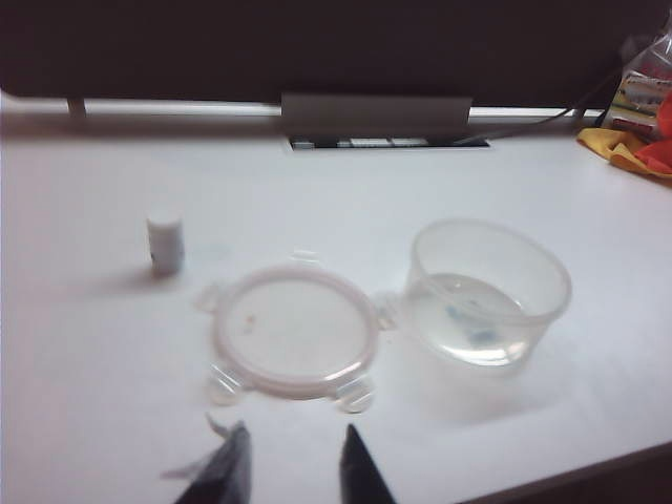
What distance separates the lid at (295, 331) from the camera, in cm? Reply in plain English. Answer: Looks like 45.6 centimetres.
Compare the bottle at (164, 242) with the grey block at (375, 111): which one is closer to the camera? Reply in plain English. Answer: The bottle, by the look of it.
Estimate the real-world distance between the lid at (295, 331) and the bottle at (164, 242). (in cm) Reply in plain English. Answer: Approximately 15.9 centimetres.
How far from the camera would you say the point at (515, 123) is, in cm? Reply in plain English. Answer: Maybe 99.2 centimetres.
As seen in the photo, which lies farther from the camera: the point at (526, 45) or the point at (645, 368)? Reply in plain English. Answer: I think the point at (526, 45).
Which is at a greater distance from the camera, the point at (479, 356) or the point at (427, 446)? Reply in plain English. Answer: The point at (479, 356) is the farther one.
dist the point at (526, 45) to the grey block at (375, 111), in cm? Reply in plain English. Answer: I'd say 30.6 centimetres.
